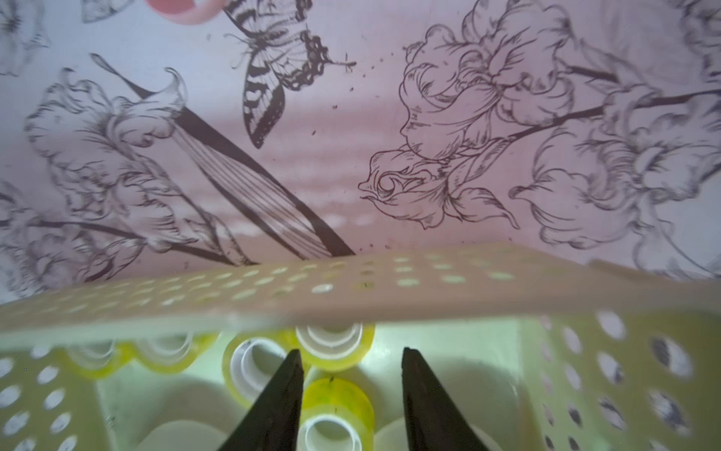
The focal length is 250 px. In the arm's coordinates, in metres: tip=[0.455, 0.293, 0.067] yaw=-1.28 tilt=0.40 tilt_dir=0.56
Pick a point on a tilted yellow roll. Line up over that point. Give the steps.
Tilted yellow roll: pixel (335, 402)
Where the gripper would land: (362, 323)
Offset right in the picture ≈ -0.015 m
Offset up in the picture ≈ -0.046 m
Picture right, in the arm's axes = (cos(yaw), sin(yaw)) = (cos(-1.28), sin(-1.28)) = (0.287, -0.958)
Picture up, in the arm's axes = (-sin(yaw), cos(yaw)) = (0.958, 0.287)
Move = offset right × picture right + offset up × picture up = -0.015 × (0.287, -0.958) + (-0.046) × (0.958, 0.287) = (-0.048, 0.001) m
New position = tip + move = (0.455, 0.293) + (-0.048, 0.001) = (0.407, 0.294) m
Distance to move = √((-0.048)² + 0.001²) = 0.048 m
Already lined up (within 0.02 m)? 0.048 ≥ 0.02, so no
